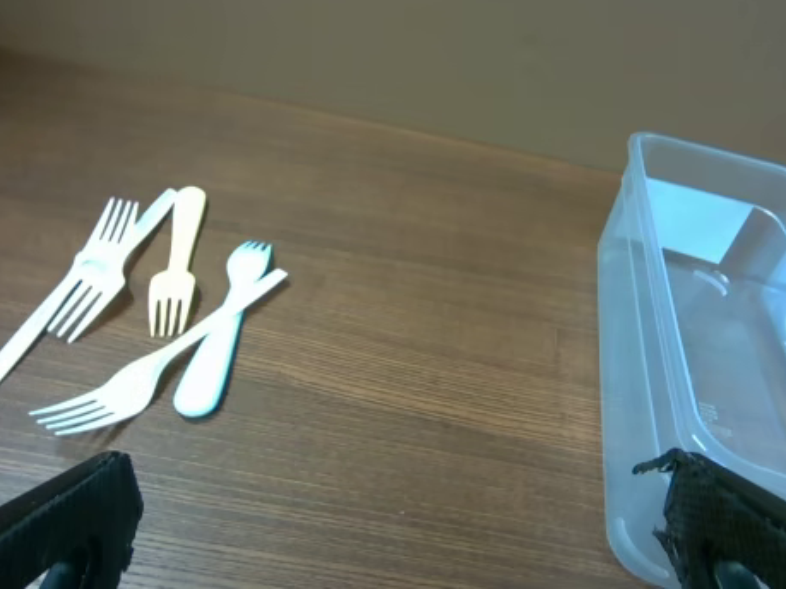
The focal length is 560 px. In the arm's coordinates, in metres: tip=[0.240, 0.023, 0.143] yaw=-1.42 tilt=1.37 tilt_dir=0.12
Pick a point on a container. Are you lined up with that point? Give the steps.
Container: pixel (756, 380)
Where the gripper would land, going straight down: below the picture
Error right in the picture ~ 0.263 m
Error up in the picture ~ 0.198 m
Picture right, in the arm's axes = (cos(yaw), sin(yaw)) = (cos(-1.42), sin(-1.42)) = (0.150, -0.989)
Picture up, in the arm's axes = (-sin(yaw), cos(yaw)) = (0.989, 0.150)
Move = error right * picture right + error up * picture up = 0.263 * (0.150, -0.989) + 0.198 * (0.989, 0.150) = (0.235, -0.230) m
Target = tip + move = (0.240, 0.023) + (0.235, -0.230) = (0.475, -0.207) m
Length of the move = sqrt(0.235**2 + (-0.230)**2) = 0.329 m
Lined up (within 0.02 m)? 0.329 >= 0.02, so no
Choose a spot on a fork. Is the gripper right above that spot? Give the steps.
Fork: pixel (117, 401)
Where the gripper would land, going straight down: below the picture
Error right in the picture ~ -0.121 m
Error up in the picture ~ 0.128 m
Picture right, in the arm's axes = (cos(yaw), sin(yaw)) = (cos(-1.42), sin(-1.42)) = (0.150, -0.989)
Picture up, in the arm's axes = (-sin(yaw), cos(yaw)) = (0.989, 0.150)
Move = error right * picture right + error up * picture up = -0.121 * (0.150, -0.989) + 0.128 * (0.989, 0.150) = (0.108, 0.139) m
Target = tip + move = (0.240, 0.023) + (0.108, 0.139) = (0.348, 0.162) m
Length of the move = sqrt(0.108**2 + 0.139**2) = 0.176 m
Lined up (within 0.02 m)? 0.176 >= 0.02, so no
